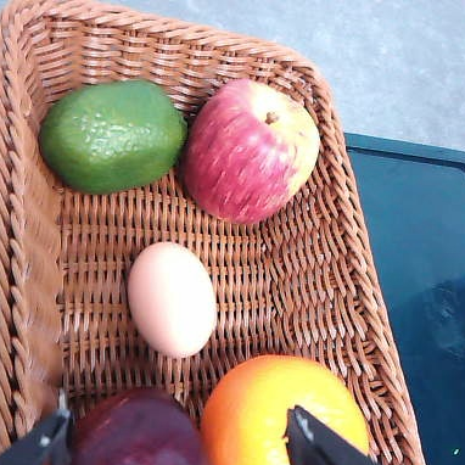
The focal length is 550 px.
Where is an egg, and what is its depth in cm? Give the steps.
Location: (172, 298)
Edges: (159, 243), (185, 357)
Span in pixels = √((185 − 159)² + (357 − 243)²) = 117 px
Real span ≈ 5.9 cm
Distance from the camera = focal length × real span ÷ span in pixels = 550 × 5.9 ÷ 117 = 27.7 cm
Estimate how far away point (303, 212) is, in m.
0.331
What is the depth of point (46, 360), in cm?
24.6
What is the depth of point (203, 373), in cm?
30.3
